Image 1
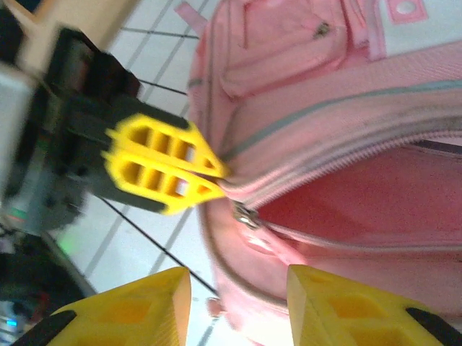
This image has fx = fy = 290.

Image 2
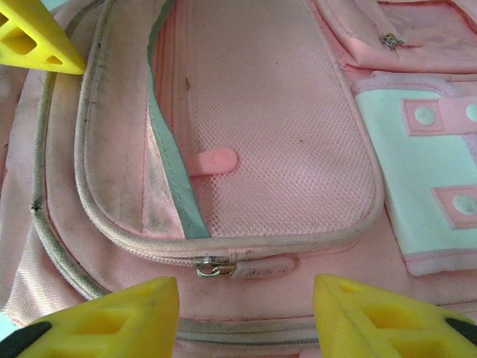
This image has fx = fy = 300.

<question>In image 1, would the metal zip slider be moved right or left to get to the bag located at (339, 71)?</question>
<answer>Right.</answer>
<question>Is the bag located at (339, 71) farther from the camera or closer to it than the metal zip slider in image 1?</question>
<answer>Farther.</answer>
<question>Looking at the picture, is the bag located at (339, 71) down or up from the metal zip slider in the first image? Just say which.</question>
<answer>Up.</answer>
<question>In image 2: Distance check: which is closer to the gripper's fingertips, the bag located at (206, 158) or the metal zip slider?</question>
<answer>The metal zip slider.</answer>
